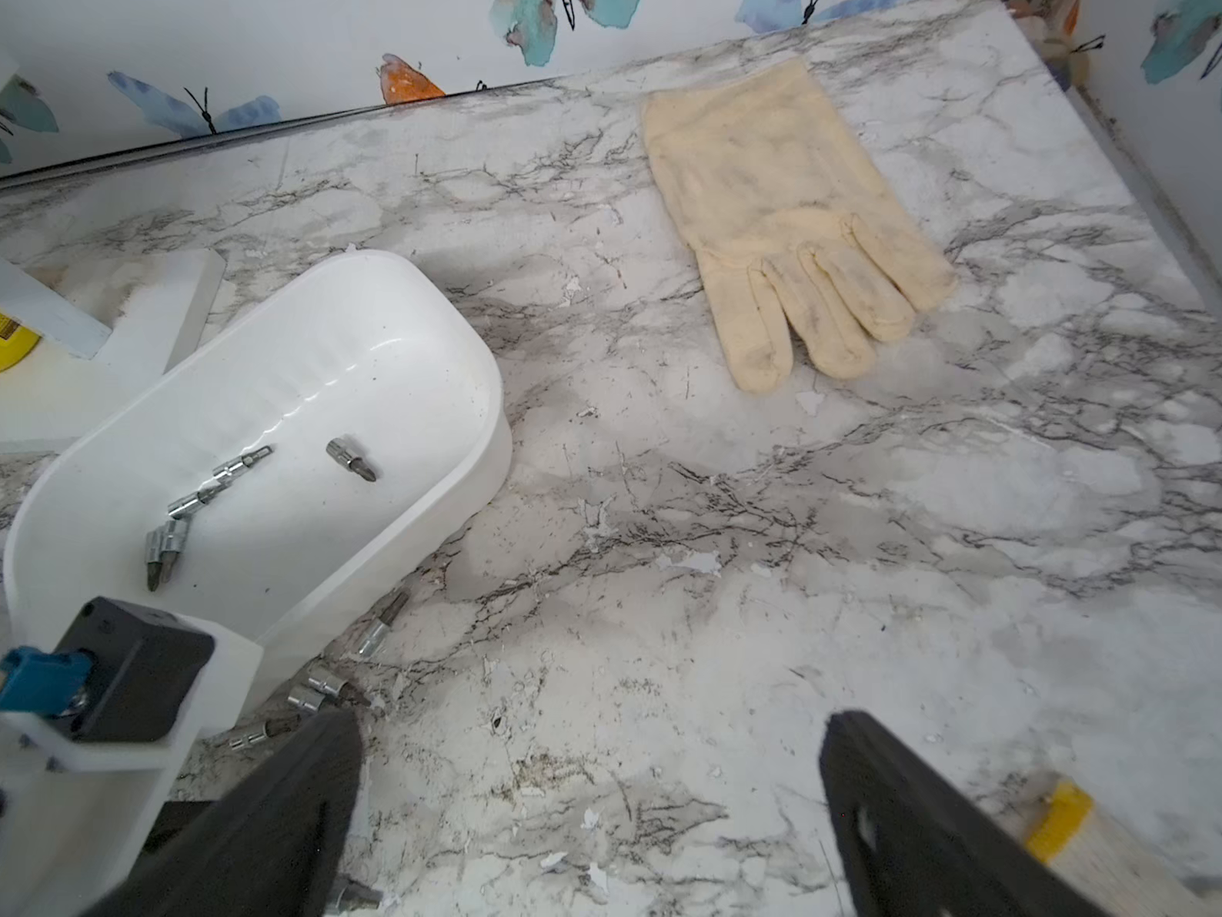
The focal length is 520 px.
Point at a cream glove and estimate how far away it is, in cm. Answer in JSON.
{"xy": [779, 217], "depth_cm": 32.6}
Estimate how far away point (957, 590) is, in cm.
24.3
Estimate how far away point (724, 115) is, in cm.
36.9
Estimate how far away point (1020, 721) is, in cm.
22.1
